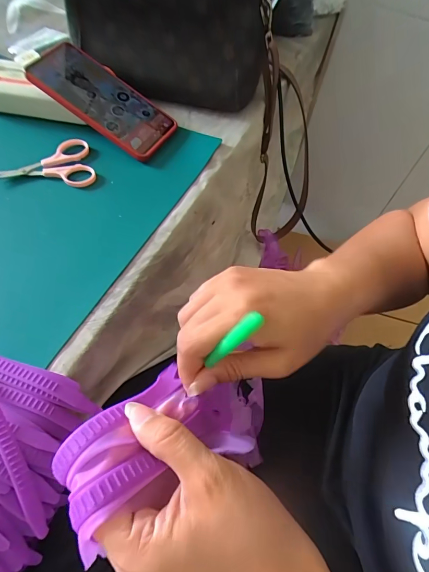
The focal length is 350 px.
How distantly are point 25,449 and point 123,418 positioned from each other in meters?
0.107

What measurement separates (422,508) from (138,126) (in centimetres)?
43.4

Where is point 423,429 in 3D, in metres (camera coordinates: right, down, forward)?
(0.129, 0.089, 0.216)

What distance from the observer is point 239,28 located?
1.306ft

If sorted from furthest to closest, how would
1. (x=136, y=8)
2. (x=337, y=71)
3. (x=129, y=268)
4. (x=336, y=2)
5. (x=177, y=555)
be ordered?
(x=337, y=71)
(x=336, y=2)
(x=136, y=8)
(x=129, y=268)
(x=177, y=555)

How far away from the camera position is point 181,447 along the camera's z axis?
186mm

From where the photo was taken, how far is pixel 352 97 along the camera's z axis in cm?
75.2

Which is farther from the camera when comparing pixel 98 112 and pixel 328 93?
pixel 328 93

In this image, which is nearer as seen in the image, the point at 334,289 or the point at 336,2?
the point at 334,289

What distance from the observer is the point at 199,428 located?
22.4cm

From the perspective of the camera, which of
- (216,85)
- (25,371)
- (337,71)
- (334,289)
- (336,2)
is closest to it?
(334,289)

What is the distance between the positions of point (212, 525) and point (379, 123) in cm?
86.5

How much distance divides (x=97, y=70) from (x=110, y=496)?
446mm

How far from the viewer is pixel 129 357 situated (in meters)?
0.404

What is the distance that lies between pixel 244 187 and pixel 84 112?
8.40 inches

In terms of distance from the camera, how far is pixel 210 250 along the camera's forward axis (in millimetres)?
454

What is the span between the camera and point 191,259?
42.9 centimetres

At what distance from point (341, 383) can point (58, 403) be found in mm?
355

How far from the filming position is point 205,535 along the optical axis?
17.1cm

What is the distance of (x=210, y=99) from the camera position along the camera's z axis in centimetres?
45.4

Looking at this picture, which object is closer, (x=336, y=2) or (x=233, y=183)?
(x=233, y=183)

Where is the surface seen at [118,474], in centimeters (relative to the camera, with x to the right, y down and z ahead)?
(-4.8, 9.6, 17.7)

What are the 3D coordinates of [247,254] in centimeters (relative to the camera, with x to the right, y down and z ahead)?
(7.1, -6.8, 76.0)
